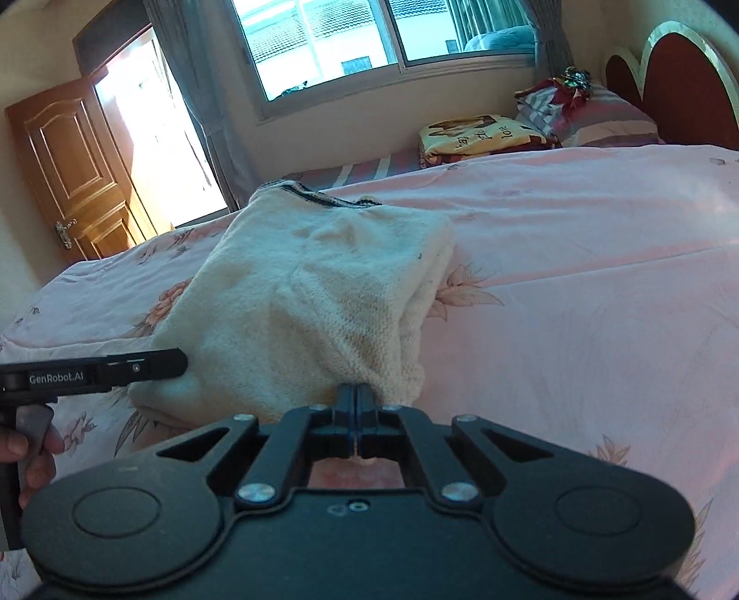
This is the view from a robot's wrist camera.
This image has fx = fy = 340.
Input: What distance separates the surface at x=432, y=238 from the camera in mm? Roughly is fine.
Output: 220
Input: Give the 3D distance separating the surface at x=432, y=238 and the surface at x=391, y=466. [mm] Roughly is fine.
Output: 146
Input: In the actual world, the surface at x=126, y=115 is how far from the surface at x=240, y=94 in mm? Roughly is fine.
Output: 1235
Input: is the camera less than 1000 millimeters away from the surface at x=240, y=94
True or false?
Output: false
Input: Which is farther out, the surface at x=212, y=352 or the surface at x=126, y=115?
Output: surface at x=126, y=115
